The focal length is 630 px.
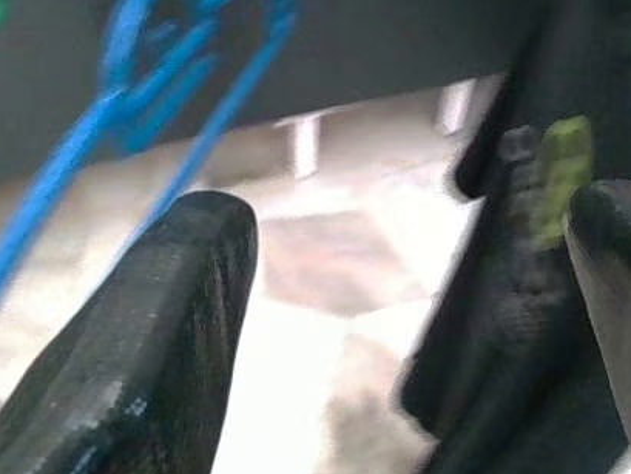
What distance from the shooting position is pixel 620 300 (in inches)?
3.22

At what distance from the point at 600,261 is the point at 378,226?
1.168 meters

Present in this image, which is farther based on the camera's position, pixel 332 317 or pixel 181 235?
pixel 332 317

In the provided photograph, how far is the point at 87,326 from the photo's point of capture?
67 millimetres

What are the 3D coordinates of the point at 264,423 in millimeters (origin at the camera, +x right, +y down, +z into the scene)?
(-72, 273, 964)

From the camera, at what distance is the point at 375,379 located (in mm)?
1009

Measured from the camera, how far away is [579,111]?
34.3cm

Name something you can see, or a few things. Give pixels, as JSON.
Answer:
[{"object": "blue hanger", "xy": [161, 70]}]

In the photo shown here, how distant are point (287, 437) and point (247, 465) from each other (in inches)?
2.63

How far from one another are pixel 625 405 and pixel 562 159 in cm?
30.9

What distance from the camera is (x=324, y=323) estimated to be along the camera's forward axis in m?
1.086

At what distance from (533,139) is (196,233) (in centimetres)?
35.7

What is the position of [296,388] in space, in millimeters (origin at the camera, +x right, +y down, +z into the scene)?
(-25, 232, 1003)

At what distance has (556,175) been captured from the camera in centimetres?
37.0

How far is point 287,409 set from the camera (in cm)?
97.9

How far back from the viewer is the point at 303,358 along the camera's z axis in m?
1.038
